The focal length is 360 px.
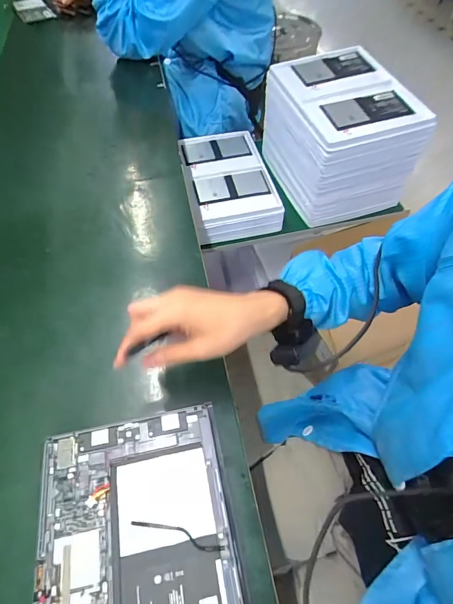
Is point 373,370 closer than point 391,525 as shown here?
No

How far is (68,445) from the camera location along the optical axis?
14.15 inches

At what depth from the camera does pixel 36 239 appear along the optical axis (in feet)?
1.810

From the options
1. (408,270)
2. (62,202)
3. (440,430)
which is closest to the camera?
(440,430)

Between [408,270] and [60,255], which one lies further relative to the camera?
[60,255]

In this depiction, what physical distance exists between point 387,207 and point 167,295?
2.464ft

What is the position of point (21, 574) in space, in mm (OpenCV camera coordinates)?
(-188, 250, 329)

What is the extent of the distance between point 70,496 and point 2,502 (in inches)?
3.32

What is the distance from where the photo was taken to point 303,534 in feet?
1.627

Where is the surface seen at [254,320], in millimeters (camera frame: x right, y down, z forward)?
(28, 19, 365)

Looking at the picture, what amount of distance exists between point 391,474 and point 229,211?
621mm

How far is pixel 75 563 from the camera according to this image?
30.7 centimetres

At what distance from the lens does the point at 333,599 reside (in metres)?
0.454

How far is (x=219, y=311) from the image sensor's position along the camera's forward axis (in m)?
0.355

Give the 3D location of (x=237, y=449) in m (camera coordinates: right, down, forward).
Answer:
(0.012, 0.159, 0.386)

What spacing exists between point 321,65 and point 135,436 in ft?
2.961

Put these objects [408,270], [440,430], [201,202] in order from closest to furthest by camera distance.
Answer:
[440,430] → [408,270] → [201,202]

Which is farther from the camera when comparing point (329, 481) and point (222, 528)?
point (329, 481)

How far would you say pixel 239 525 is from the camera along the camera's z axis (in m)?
0.345

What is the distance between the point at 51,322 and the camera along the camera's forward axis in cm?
47.7

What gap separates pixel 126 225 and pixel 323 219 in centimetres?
49.9

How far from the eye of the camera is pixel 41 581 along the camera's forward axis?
298mm

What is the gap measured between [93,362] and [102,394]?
44 mm
